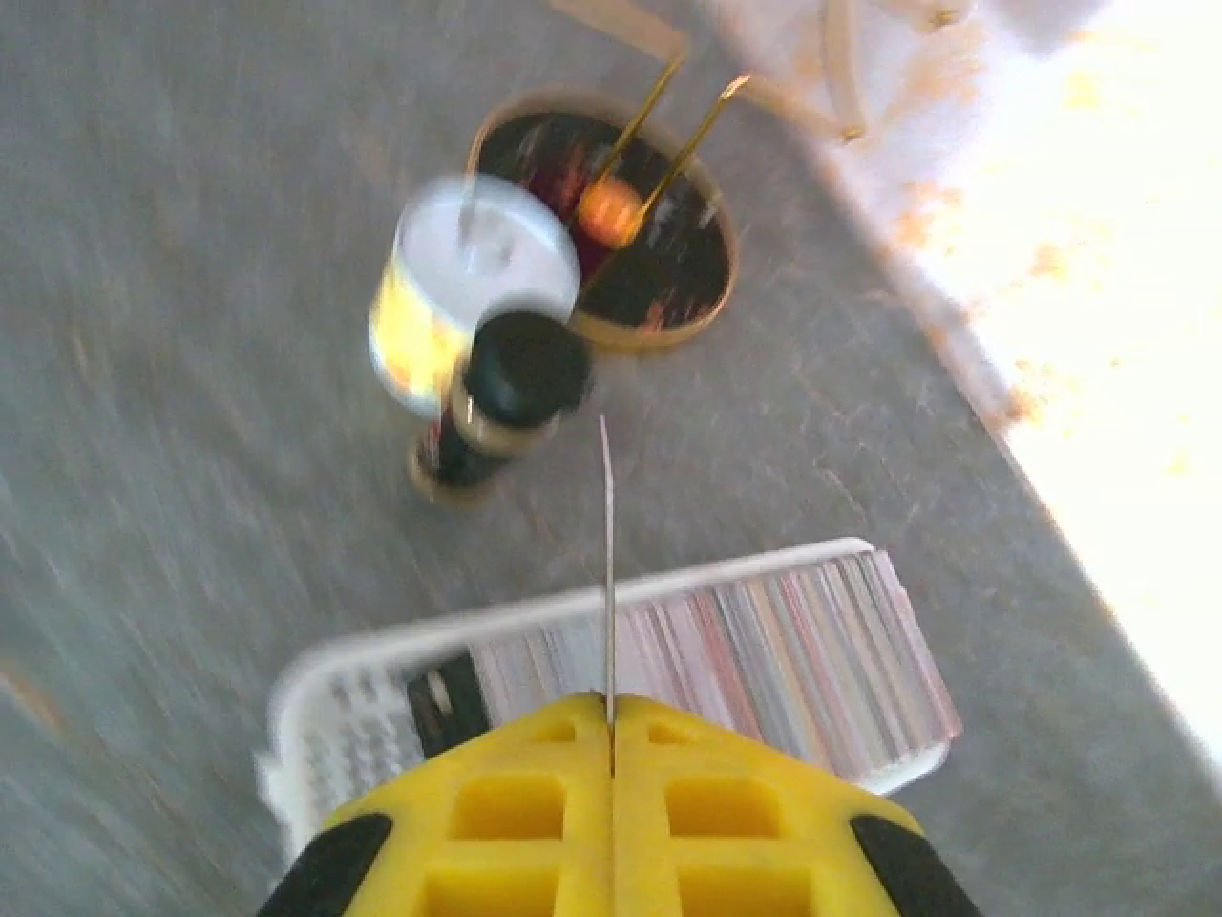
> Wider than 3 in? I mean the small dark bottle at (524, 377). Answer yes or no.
no
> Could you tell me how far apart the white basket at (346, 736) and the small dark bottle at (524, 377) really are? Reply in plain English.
The segment joining the white basket at (346, 736) and the small dark bottle at (524, 377) has a length of 5.2 in.
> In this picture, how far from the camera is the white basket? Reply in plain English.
Looking through the camera, the white basket is about 9.7 in away.
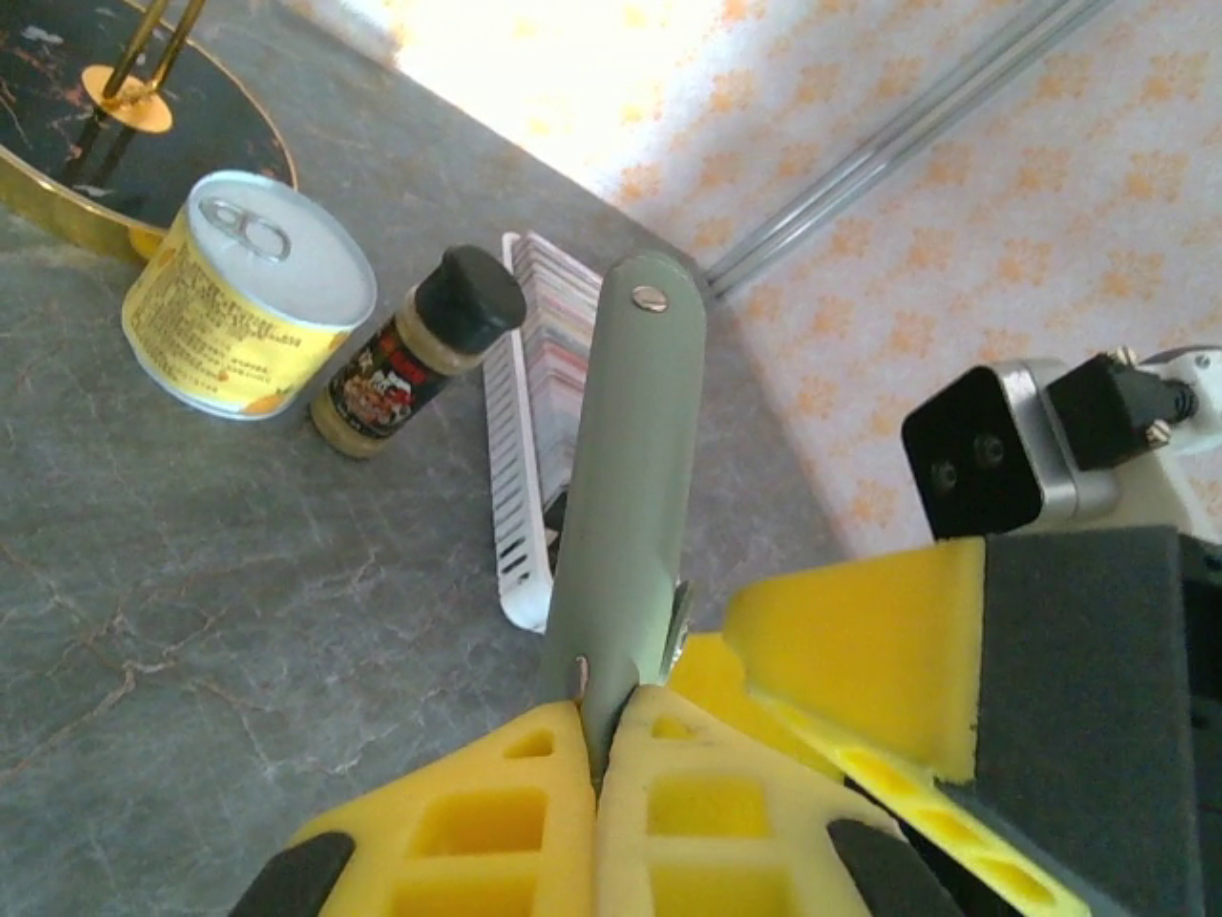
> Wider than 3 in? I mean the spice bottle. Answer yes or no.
no
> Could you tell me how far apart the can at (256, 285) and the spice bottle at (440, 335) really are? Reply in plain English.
The segment joining the can at (256, 285) and the spice bottle at (440, 335) has a length of 2.7 in.
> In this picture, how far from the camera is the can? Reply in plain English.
Looking through the camera, the can is about 10.4 in away.
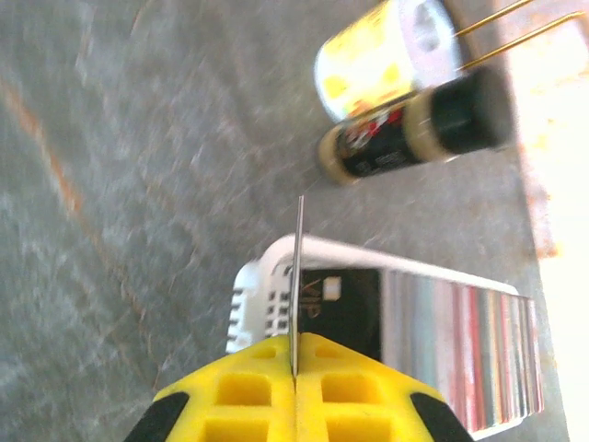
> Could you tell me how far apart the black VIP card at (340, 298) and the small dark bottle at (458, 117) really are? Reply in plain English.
The segment joining the black VIP card at (340, 298) and the small dark bottle at (458, 117) has a length of 4.0 in.
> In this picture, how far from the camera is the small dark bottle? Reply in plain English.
Looking through the camera, the small dark bottle is about 6.5 in away.
